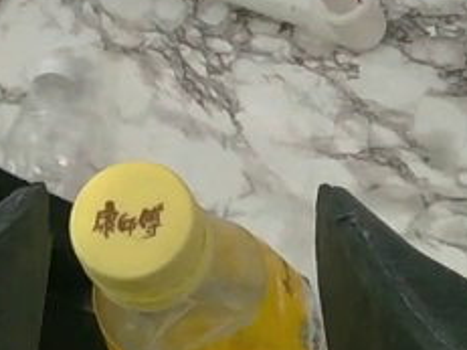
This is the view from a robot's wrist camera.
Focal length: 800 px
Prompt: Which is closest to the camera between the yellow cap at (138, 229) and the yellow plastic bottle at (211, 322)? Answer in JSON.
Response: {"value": "yellow cap"}

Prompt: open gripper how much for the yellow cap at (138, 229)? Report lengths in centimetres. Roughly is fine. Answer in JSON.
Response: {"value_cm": 3}

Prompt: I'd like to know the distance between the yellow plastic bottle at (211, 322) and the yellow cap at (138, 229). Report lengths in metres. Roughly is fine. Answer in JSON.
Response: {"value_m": 0.05}

